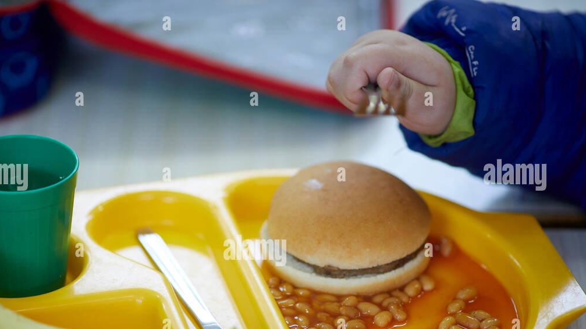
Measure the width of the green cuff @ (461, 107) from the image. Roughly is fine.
About 0.05 m
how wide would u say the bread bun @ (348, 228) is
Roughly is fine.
About 0.09 m
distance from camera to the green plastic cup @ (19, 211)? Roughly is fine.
About 0.57 m
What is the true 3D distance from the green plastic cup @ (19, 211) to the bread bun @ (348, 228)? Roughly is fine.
About 0.19 m
